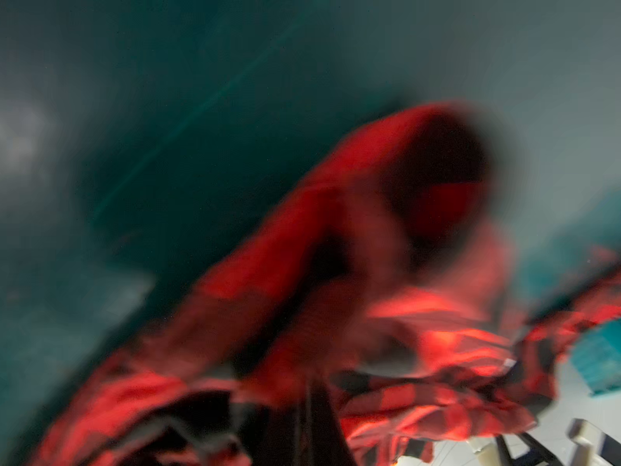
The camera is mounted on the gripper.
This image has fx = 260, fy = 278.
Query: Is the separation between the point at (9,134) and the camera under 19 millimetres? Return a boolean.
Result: False
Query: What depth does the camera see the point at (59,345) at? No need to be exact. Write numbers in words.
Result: Sixty-three millimetres
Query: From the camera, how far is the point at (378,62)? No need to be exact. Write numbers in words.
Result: Forty-nine millimetres
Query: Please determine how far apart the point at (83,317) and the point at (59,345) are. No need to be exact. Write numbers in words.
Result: Eleven millimetres
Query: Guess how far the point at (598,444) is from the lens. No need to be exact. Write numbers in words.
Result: Three hundred seventy-six millimetres
